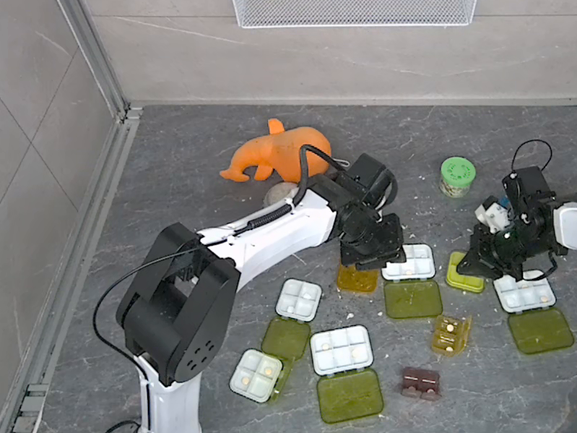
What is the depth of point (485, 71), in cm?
119.4
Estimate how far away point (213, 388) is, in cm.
83.9
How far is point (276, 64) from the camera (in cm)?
118.5
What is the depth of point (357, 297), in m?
0.934
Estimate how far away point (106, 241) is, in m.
1.010
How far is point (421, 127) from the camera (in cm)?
119.4
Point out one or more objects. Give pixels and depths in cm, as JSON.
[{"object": "small yellow clear pillbox", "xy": [451, 332], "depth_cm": 88.7}, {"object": "front green six-cell pillbox", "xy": [350, 388], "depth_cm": 83.5}, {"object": "front left small pillbox", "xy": [255, 373], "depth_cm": 83.3}, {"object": "dark red small pillbox", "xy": [418, 382], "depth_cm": 83.7}, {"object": "green lidded jar", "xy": [456, 175], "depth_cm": 104.3}, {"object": "left green four-cell pillbox", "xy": [296, 304], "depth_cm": 91.1}]
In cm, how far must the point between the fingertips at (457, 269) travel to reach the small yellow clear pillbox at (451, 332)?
11.0
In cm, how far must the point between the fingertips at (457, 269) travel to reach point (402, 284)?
10.2
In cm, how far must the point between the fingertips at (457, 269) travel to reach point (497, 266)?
10.4
